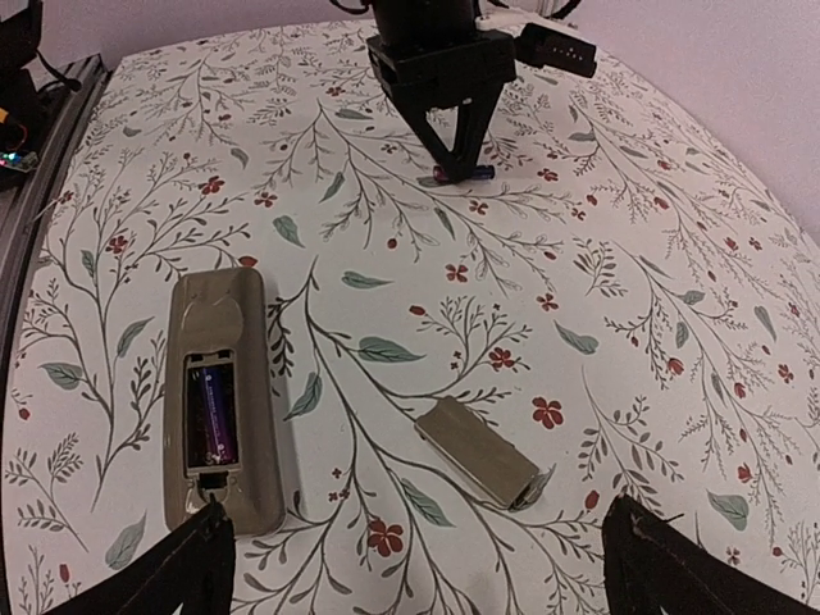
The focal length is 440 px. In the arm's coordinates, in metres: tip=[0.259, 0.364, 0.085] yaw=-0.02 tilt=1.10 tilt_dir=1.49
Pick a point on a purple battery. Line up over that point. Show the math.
Purple battery: pixel (212, 387)
Spot straight below the gripper: (396, 555)
Error right in the image ≈ -0.078 m
Error up in the image ≈ 0.060 m
Image right, in the arm's axes = (cos(yaw), sin(yaw)) = (cos(-0.02), sin(-0.02)) = (1.000, -0.020)
Image up, in the arm's axes = (-sin(yaw), cos(yaw)) = (0.020, 1.000)
Move = error right × image right + error up × image up = -0.078 × (1.000, -0.020) + 0.060 × (0.020, 1.000) = (-0.077, 0.062) m
Goal = tip + move = (0.259, 0.364) + (-0.077, 0.062) = (0.182, 0.426) m
Distance to move = √((-0.077)² + 0.062²) = 0.099 m
Lined up before moving (within 0.02 m)? 0.099 ≥ 0.02, so no
